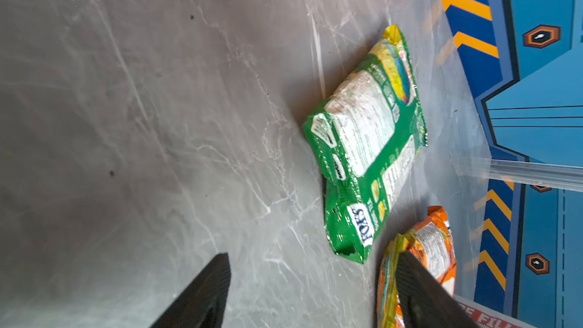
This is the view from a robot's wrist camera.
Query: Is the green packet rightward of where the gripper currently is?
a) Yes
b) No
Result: a)
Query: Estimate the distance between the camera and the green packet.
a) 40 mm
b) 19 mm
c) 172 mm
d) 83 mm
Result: c)
